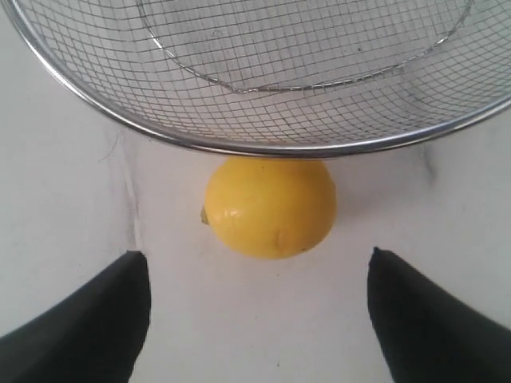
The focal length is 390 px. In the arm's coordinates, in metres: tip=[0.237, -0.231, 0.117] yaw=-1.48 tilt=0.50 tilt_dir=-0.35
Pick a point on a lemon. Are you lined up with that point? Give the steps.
Lemon: at (270, 209)
Where the gripper would land: (215, 247)
Error right in the image ≈ 0.016 m
Error up in the image ≈ 0.021 m
Image right, in the arm's axes = (cos(yaw), sin(yaw)) = (cos(-1.48), sin(-1.48)) = (0.091, -0.996)
Image up, in the arm's axes = (-sin(yaw), cos(yaw)) = (0.996, 0.091)
Move = error right * image right + error up * image up = 0.016 * (0.091, -0.996) + 0.021 * (0.996, 0.091) = (0.022, -0.014) m
New position = tip + move = (0.237, -0.231) + (0.022, -0.014) = (0.259, -0.245) m
Distance to move = sqrt(0.022^2 + (-0.014)^2) = 0.026 m
Lined up (within 0.02 m)? 0.026 >= 0.02, so no
